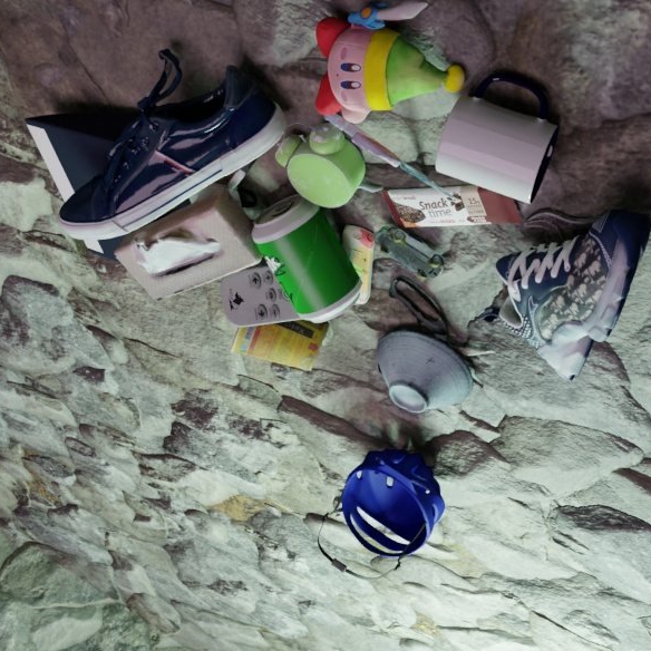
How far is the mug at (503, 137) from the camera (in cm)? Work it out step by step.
Opposite edges: (519, 73), (478, 187)
Physical span across the view ≈ 11.5 cm
Span in pixels = √((519 − 478)² + (187 − 73)²) = 121 px
Focal length ≈ 1020 px
Distance from the camera = focal length × physical span / span in pixels = 1020 × 11.5 / 121 = 96.9 cm
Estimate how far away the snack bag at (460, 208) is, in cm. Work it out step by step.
Opposite edges: (388, 208), (517, 203)
Physical span across the view ≈ 14.1 cm
Span in pixels = √((517 − 388)² + (208 − 203)²) = 129 px
Distance from the camera = focal length × physical span / span in pixels = 1020 × 14.1 / 129 = 111.5 cm
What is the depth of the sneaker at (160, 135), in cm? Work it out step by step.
Opposite edges: (232, 64), (122, 236)
Physical span across the view ≈ 22.5 cm
Span in pixels = √((232 − 122)² + (236 − 64)²) = 204 px
Distance from the camera = focal length × physical span / span in pixels = 1020 × 22.5 / 204 = 112.5 cm
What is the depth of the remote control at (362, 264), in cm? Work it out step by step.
Opposite edges: (355, 225), (365, 304)
Physical span across the view ≈ 9.8 cm
Span in pixels = √((365 − 355)² + (304 − 225)²) = 80 px
Distance from the camera = focal length × physical span / span in pixels = 1020 × 9.8 / 80 = 125.0 cm
